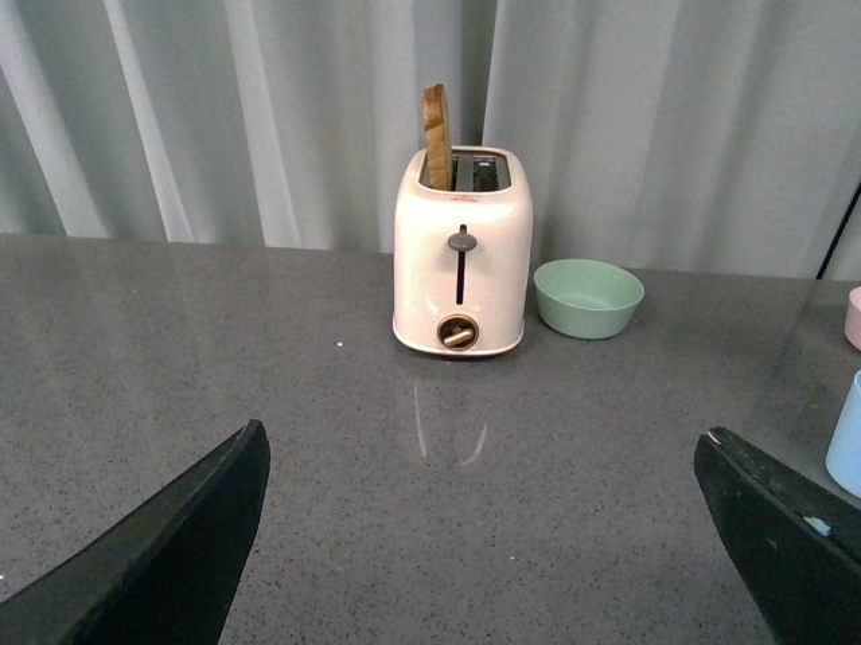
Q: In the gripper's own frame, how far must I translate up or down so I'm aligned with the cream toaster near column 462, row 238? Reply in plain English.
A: For the arm to point straight at the cream toaster near column 462, row 238, its up/down shift in the gripper's frame is 3.5 inches down.
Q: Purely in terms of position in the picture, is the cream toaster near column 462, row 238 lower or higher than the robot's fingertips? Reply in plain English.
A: The cream toaster near column 462, row 238 is higher in the picture.
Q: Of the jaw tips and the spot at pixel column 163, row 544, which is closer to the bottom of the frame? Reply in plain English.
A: The spot at pixel column 163, row 544 is closer to the bottom edge than the jaw tips.
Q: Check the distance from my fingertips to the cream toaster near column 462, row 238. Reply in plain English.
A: Distance from the claw tips to the cream toaster near column 462, row 238 is estimated at 14.2 inches.
